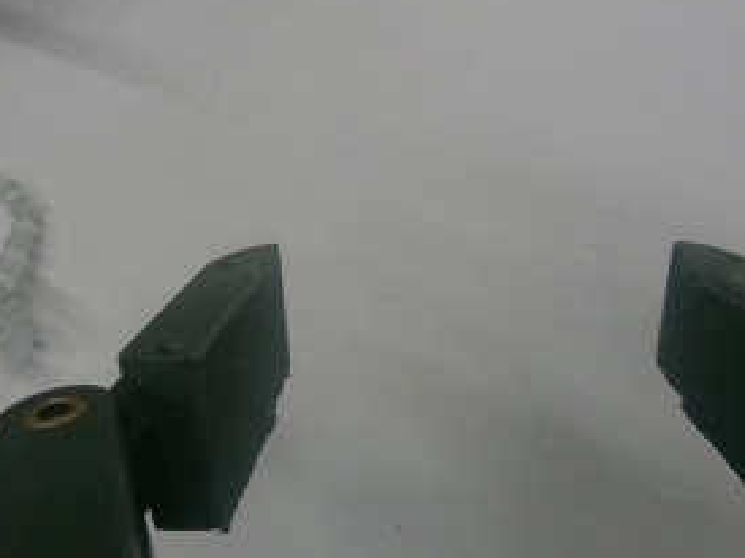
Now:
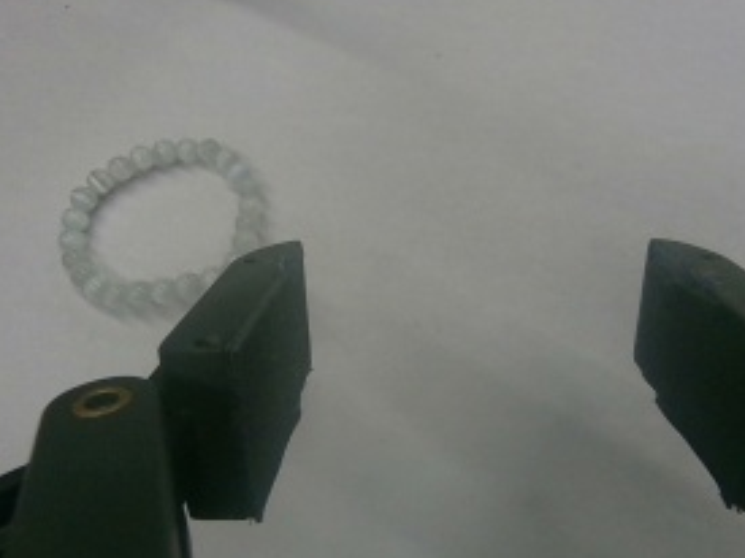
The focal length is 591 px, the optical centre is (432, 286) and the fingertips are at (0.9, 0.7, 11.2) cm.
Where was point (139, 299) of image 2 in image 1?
out of view
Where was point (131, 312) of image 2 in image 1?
out of view
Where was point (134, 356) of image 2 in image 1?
out of view
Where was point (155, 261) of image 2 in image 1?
out of view
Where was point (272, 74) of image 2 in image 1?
[58, 108]
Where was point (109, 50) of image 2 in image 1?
out of view
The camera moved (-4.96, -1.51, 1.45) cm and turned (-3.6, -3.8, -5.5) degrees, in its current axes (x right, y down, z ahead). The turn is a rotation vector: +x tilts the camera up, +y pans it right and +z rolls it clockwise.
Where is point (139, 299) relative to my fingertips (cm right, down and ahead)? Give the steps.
Match in image 1: out of view, so can't triangulate
Depth ≈ 13.1 cm
Right of the camera = (x − centre x) × depth ÷ focal length = (139 − 432) × 13.1 ÷ 591 = -6.5 cm
Down from the camera = (y − centre y) × depth ÷ focal length = (299 − 286) × 13.1 ÷ 591 = 0.3 cm
Offset = (right, down, depth) − fingertips = (-6.5, 0.3, 13.1) − (0.9, 0.7, 11.2) = (-7.4, -0.4, 1.9) cm
Between the fingers? no
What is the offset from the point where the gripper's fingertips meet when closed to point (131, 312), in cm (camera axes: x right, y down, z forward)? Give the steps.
Match in image 1: out of view, so can't triangulate
Depth ≈ 13.5 cm
Right of the camera = (x − centre x) × depth ÷ focal length = (131 − 432) × 13.5 ÷ 591 = -6.9 cm
Down from the camera = (y − centre y) × depth ÷ focal length = (312 − 286) × 13.5 ÷ 591 = 0.6 cm
Offset = (right, down, depth) − fingertips = (-6.9, 0.6, 13.5) − (0.9, 0.7, 11.2) = (-7.8, -0.1, 2.3) cm
Between the fingers? no
